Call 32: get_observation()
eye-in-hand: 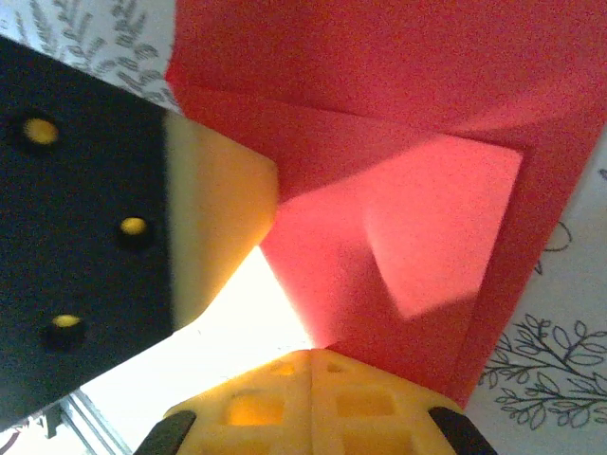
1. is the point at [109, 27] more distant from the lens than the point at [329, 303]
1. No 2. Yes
2
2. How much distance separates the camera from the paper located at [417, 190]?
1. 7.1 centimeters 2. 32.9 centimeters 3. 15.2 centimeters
1
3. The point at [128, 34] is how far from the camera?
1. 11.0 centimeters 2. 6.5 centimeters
1
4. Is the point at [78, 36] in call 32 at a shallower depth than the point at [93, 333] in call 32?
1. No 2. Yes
1
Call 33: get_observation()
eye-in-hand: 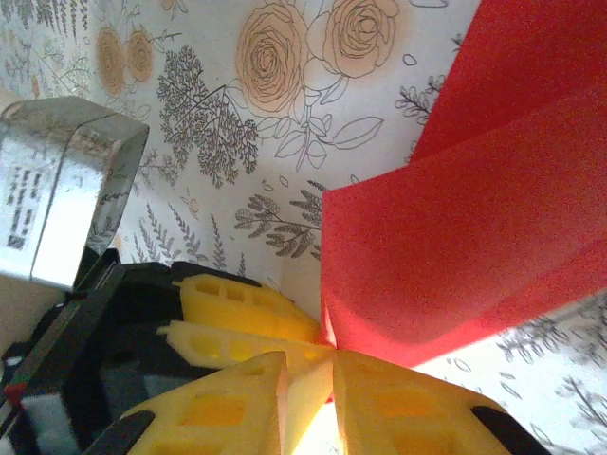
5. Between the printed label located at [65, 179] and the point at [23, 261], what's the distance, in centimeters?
2.5 centimeters.
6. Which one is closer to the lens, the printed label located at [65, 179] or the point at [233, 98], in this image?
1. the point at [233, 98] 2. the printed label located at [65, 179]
2
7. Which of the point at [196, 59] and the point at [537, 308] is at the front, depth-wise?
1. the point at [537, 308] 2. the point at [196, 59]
1
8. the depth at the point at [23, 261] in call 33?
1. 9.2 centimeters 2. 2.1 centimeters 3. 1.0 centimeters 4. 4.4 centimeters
1
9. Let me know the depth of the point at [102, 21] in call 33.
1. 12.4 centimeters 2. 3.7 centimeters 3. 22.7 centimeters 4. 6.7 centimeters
3
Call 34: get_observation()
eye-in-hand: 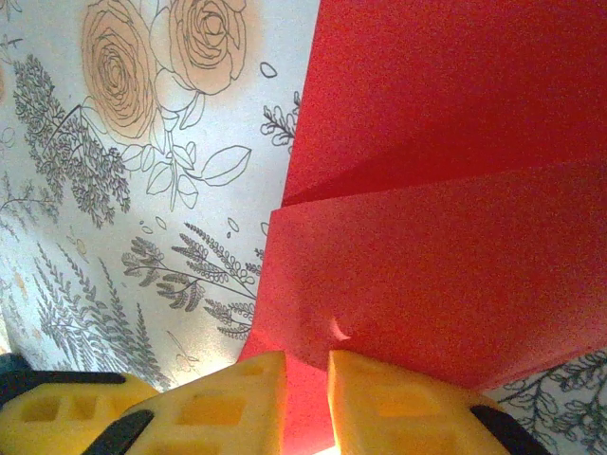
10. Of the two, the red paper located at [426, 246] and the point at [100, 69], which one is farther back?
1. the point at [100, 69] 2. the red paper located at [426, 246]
1
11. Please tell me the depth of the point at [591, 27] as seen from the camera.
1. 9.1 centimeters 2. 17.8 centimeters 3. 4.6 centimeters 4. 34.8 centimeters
3
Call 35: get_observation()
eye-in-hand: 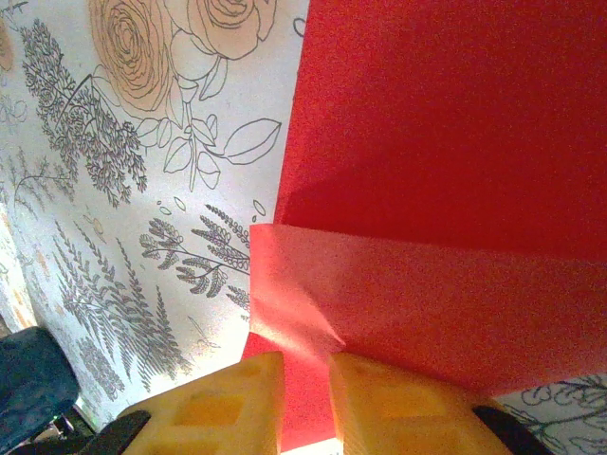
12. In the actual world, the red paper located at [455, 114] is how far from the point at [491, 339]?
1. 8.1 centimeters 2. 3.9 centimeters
2
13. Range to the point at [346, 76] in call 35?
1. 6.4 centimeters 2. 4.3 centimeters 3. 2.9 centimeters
1
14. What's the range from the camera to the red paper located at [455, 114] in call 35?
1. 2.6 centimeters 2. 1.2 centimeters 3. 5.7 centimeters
3
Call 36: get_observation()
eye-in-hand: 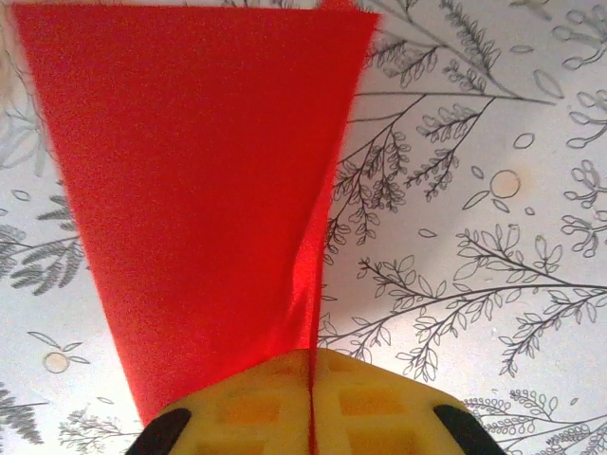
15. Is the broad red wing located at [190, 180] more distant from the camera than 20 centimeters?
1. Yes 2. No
2
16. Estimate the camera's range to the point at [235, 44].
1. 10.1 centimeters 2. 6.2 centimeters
1
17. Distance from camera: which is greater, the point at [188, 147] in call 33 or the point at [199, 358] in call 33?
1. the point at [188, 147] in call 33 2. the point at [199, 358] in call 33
1
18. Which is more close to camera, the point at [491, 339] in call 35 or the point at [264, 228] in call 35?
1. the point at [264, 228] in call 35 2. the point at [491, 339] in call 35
2
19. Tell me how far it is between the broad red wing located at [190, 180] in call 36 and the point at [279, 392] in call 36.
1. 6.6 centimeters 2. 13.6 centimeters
1
